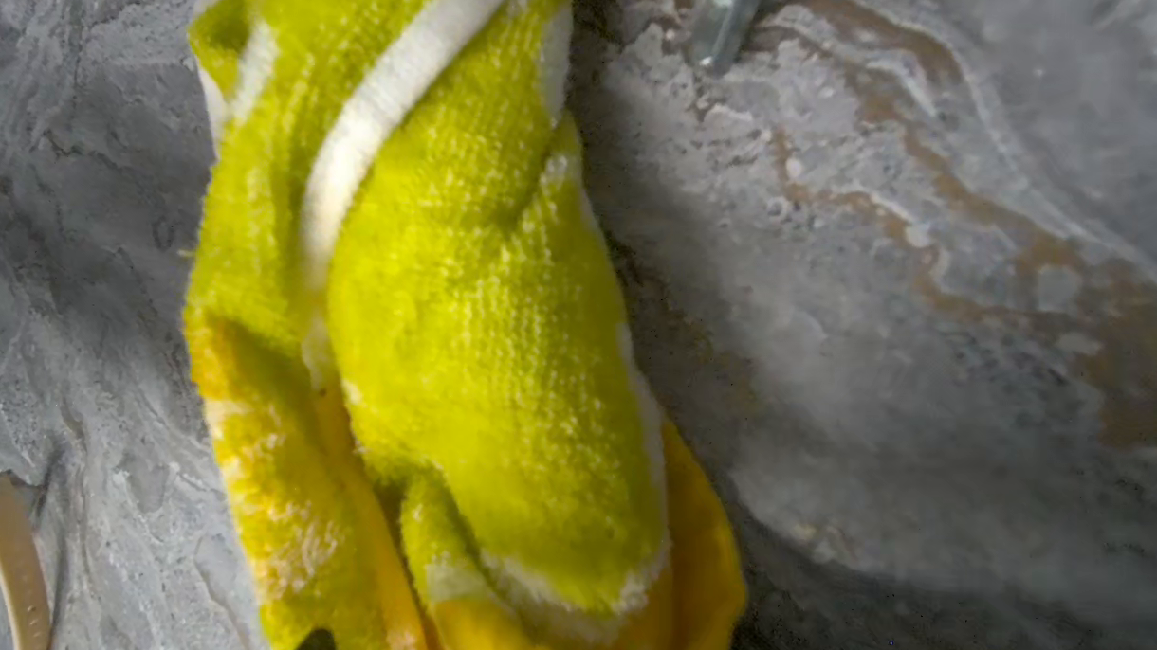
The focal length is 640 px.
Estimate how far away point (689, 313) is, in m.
0.11
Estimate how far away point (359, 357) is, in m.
0.10
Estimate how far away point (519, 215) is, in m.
0.09
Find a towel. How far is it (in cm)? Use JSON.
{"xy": [469, 495], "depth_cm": 9.1}
